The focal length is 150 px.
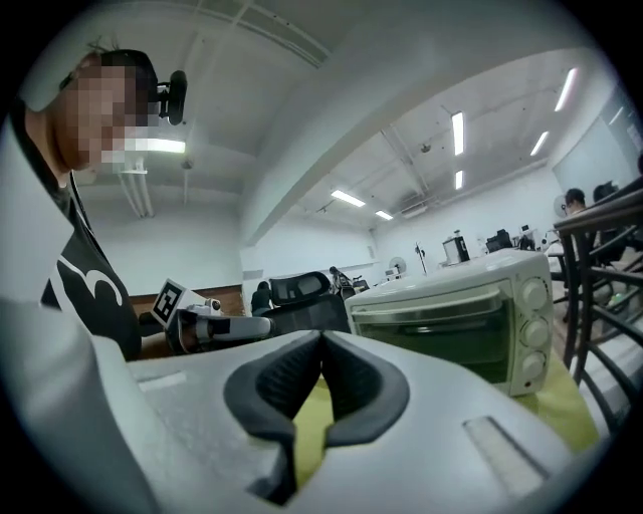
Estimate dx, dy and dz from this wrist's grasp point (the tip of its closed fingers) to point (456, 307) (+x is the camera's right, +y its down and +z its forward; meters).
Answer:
(0.215, 0.028, 0.074)

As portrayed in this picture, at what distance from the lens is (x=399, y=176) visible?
369.3 cm

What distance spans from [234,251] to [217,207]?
1.032m

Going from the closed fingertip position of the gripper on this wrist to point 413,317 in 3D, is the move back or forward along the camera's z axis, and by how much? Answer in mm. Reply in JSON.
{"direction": "forward", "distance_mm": 125}

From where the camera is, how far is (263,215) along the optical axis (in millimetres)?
2151

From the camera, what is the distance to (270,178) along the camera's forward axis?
6.393ft

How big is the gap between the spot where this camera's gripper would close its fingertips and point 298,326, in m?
0.702

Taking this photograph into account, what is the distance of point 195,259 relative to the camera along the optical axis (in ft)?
7.425

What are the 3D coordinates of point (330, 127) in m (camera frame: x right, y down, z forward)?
(0.078, -1.193, 1.163)

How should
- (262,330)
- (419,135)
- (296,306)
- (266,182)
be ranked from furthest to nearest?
(419,135)
(266,182)
(296,306)
(262,330)

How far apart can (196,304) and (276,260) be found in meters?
3.204

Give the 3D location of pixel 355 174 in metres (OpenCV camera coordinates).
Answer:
(0.798, -1.947, 3.309)

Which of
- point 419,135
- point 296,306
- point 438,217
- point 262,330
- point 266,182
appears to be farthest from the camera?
point 438,217

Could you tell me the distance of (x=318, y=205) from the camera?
4109mm

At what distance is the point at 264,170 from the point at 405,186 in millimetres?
4244

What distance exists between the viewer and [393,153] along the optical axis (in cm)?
280.9

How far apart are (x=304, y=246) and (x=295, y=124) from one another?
2.782m

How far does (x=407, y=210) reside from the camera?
524.5cm

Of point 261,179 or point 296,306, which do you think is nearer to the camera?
point 296,306

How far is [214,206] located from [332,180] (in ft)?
8.734

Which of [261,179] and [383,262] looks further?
[383,262]

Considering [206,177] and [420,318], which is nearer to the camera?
[420,318]

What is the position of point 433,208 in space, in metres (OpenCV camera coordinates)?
(4.181, -1.771, 4.766)

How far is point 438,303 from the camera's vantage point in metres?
0.223

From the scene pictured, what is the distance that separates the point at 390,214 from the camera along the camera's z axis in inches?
204.32

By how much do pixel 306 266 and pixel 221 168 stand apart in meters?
2.799

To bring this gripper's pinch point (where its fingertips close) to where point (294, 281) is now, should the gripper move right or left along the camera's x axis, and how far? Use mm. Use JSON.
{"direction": "left", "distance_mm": 146}
